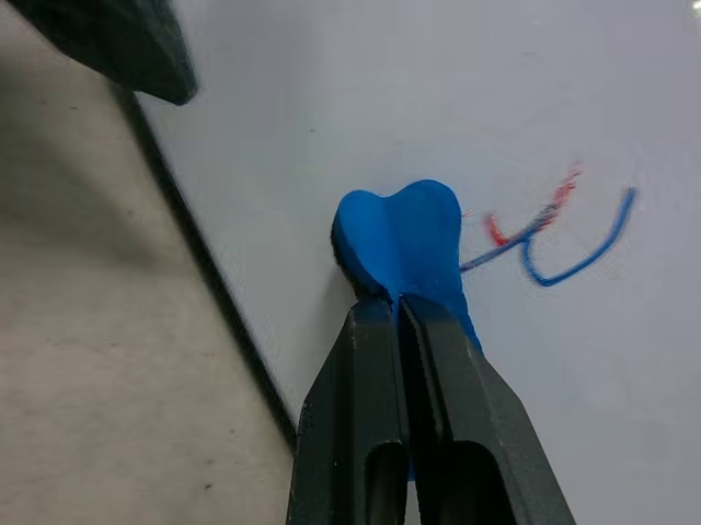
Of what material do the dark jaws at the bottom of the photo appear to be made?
Hard plastic

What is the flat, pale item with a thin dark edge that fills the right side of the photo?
It appears to be a whiteboard.

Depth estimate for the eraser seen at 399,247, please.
11.5 centimeters.

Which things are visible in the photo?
Black gripper, soft blue object, white board, red and blue marks, beige surface

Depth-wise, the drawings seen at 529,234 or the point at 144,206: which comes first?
The drawings seen at 529,234.

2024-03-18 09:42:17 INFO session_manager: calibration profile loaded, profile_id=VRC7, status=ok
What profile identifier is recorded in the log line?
VRC7

